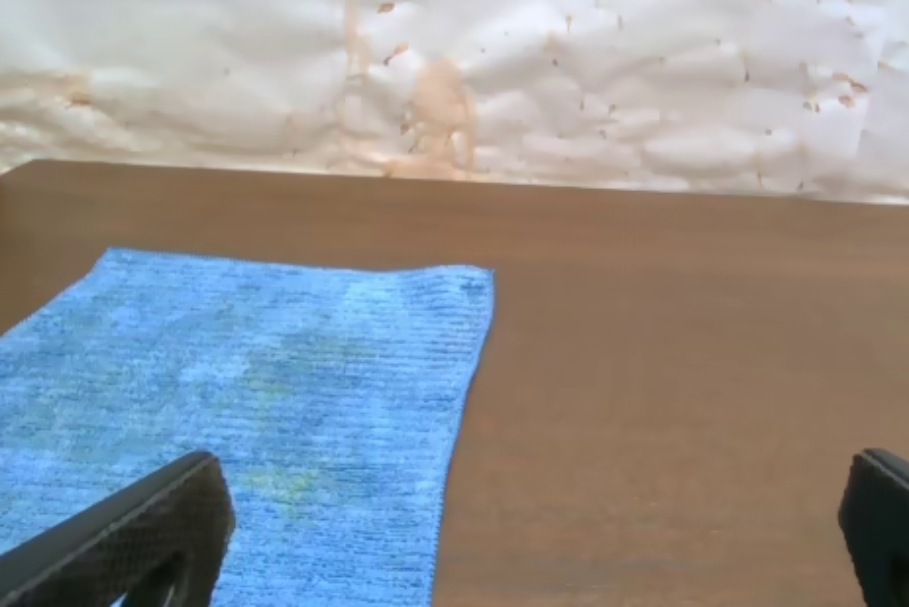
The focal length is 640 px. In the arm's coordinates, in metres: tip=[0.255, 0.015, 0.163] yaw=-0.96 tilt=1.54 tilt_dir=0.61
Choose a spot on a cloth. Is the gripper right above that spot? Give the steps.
Cloth: at (220, 391)
Going straight down, the gripper lands: below the image
Offset right in the image ~ -0.172 m
Offset up in the image ~ 0.191 m
Image right, in the arm's axes = (cos(yaw), sin(yaw)) = (cos(-0.96), sin(-0.96)) = (0.574, -0.819)
Image up, in the arm's axes = (-sin(yaw), cos(yaw)) = (0.819, 0.574)
Move = offset right * image right + offset up * image up = -0.172 * (0.574, -0.819) + 0.191 * (0.819, 0.574) = (0.058, 0.251) m
Target = tip + move = (0.255, 0.015) + (0.058, 0.251) = (0.313, 0.266) m
Length of the move = sqrt(0.058**2 + 0.251**2) = 0.258 m
Lined up (within 0.02 m)? 0.258 >= 0.02, so no
